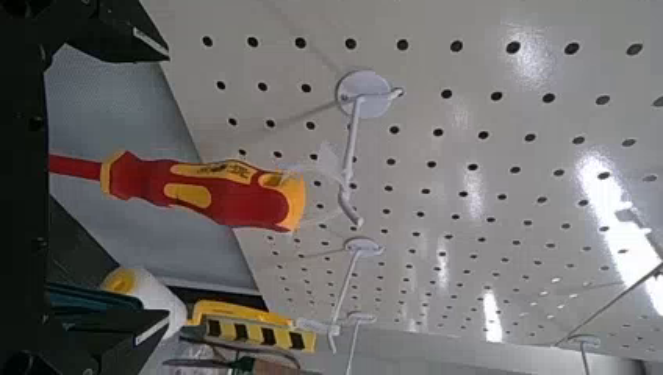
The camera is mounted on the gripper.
[request] Which has the larger depth value, pixel (429, 157) or the red handle at (204, 185)?
[reply] pixel (429, 157)
[request] is pixel (68, 178) more distant from the lens than pixel (540, 191)
Return a boolean.
[reply] true
[request] What depth would a depth sensor at the camera report for pixel (215, 192)?
[reply] 156 millimetres
